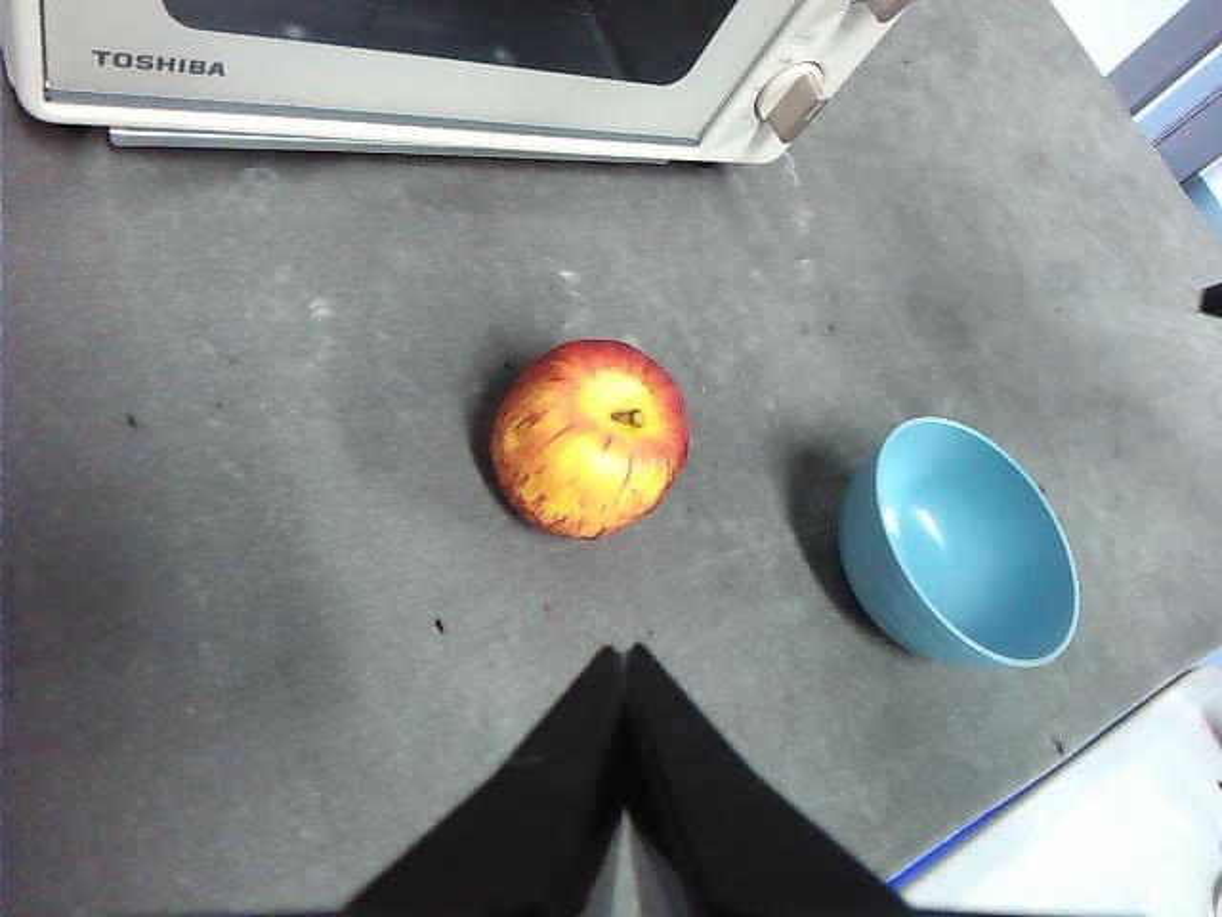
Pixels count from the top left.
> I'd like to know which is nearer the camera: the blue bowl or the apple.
the apple
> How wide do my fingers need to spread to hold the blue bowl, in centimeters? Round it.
11 cm
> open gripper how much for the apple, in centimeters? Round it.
7 cm
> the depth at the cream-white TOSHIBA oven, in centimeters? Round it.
43 cm
